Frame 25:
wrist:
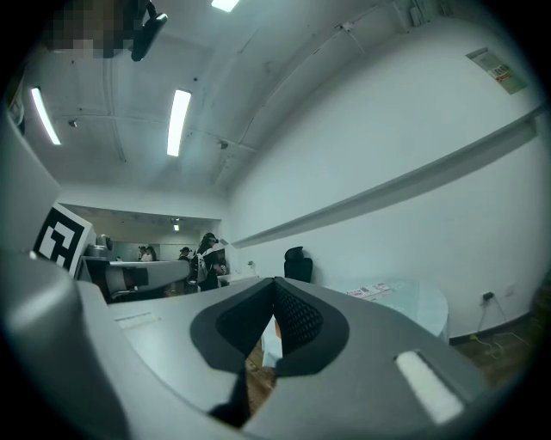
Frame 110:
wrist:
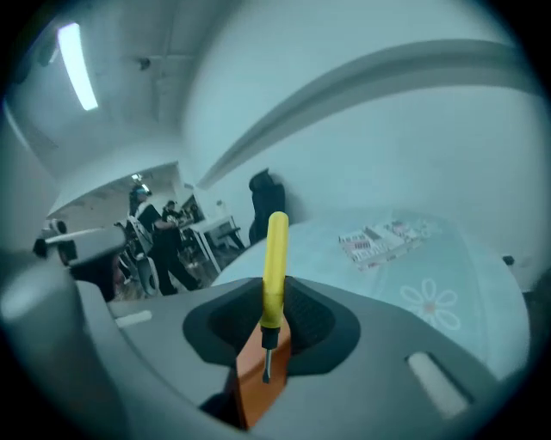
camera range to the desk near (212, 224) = 180 centimetres
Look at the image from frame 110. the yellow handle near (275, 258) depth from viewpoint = 11 centimetres
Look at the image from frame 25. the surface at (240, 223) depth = 269 centimetres
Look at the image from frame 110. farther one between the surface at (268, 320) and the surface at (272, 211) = The surface at (272, 211)
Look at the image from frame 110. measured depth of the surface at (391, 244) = 31 centimetres
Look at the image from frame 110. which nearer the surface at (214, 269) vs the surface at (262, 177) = The surface at (262, 177)
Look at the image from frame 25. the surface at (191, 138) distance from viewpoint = 192 centimetres
